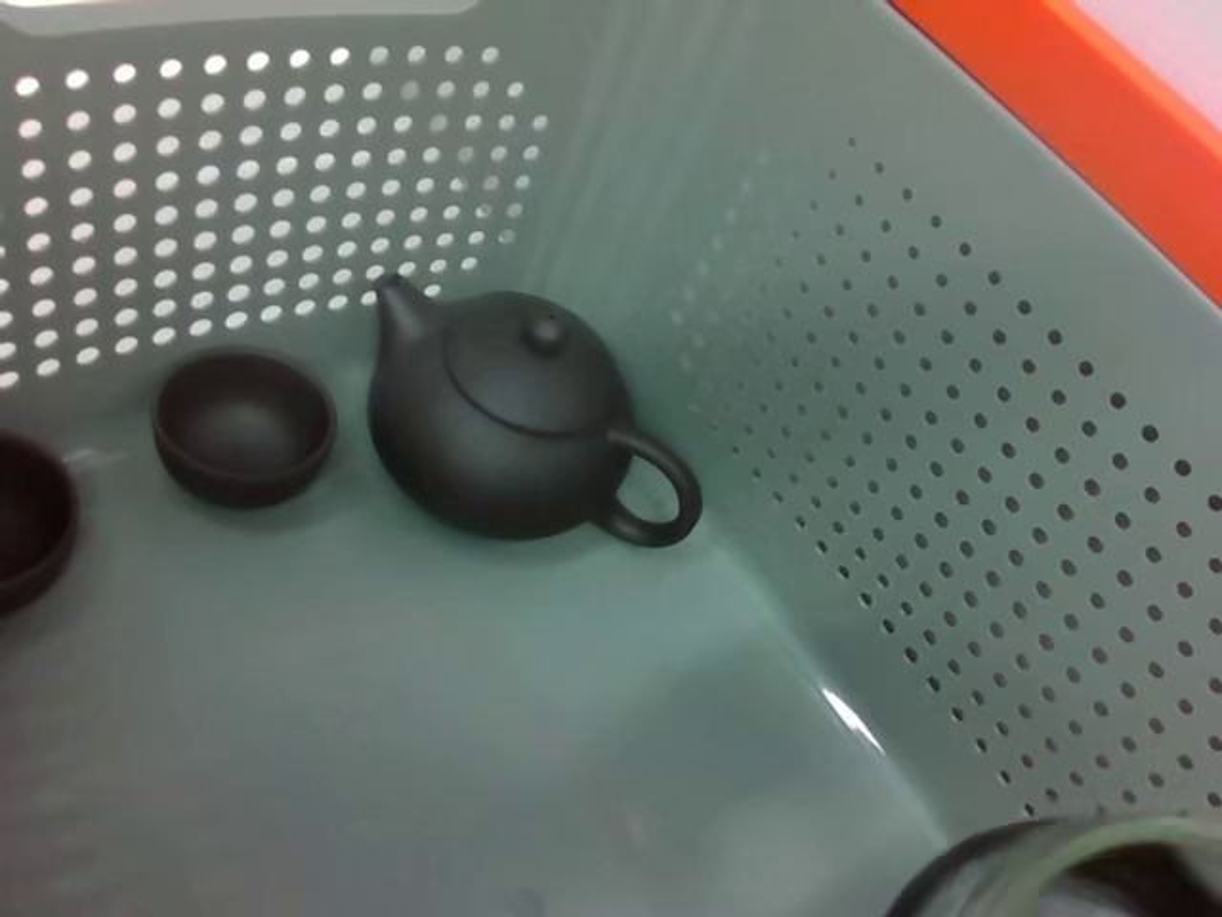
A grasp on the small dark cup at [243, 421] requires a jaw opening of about 1.9 inches.
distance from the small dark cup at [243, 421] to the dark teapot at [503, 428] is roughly 2.9 inches
